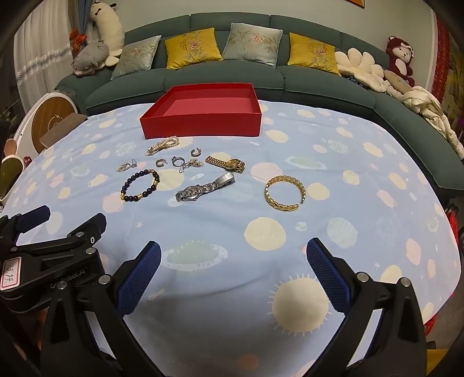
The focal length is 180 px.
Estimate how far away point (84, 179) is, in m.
0.26
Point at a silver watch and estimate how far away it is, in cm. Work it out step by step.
Position in the image: (190, 192)
Opposite edges: (176, 199), (234, 178)
Apparent size = sqrt((234 - 176)**2 + (199 - 178)**2) = 62 px
Real size ~ 8.3 cm
Depth = focal length * real size / apparent size = 180 * 8.3 / 62 = 24.1 cm
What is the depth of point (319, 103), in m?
0.88
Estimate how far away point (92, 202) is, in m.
0.22
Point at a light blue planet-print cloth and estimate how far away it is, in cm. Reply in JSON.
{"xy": [234, 300], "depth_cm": 14.5}
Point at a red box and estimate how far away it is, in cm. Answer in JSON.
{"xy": [181, 102], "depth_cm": 47.1}
